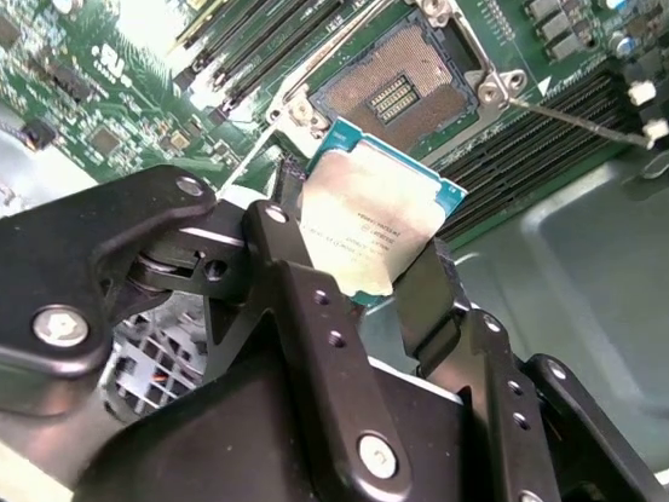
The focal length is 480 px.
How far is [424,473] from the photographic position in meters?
0.073

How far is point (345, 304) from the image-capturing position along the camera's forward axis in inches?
3.51

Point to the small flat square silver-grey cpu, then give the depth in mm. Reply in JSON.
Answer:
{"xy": [384, 206], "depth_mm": 143}

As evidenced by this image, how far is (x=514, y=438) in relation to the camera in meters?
0.082

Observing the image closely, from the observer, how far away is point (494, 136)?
230mm

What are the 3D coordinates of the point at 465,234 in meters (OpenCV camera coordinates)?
(0.070, -0.009, 0.262)

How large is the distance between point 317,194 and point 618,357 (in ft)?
0.412

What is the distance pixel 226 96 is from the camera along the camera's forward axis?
8.60 inches

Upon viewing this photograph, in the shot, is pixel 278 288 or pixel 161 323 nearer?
pixel 278 288

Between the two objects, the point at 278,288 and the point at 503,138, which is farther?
the point at 503,138

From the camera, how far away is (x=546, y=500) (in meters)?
0.073

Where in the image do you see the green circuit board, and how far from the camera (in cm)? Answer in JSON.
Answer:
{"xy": [113, 121], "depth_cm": 22.6}

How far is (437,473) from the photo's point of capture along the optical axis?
0.075m

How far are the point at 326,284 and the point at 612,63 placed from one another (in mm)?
188

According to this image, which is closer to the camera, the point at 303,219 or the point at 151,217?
the point at 151,217

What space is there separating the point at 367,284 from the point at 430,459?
0.084 m

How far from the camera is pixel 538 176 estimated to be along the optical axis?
0.240m

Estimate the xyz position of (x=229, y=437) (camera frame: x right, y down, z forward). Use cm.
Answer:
(-1.4, 2.4, 6.2)

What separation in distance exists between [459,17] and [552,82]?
0.178ft
